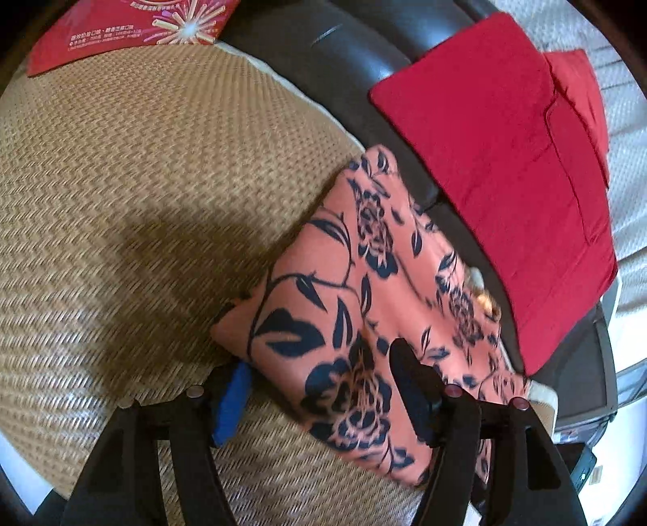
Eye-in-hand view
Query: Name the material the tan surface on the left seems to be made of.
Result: Woven straw or a similar fibre
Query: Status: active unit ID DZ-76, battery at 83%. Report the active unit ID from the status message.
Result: The active unit ID is DZ-76.
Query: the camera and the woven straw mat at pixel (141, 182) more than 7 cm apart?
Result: Yes.
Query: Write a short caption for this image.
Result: Gripper beside a pink floral cloth
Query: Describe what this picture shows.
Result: Black gripper jaws reach toward a crumpled pink cloth with dark floral patterns, lying partly on a tan woven surface, with a folded red cloth on a black padded surface nearby.
